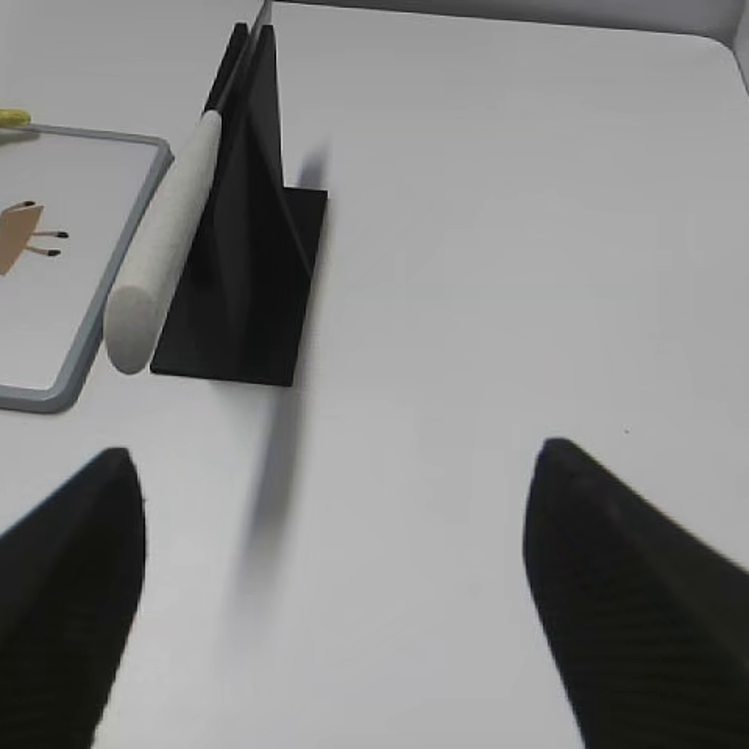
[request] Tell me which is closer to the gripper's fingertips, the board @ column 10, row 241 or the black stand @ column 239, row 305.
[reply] black stand
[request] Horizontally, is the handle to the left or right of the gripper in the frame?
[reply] left
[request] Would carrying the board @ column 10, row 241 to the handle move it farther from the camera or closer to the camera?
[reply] closer
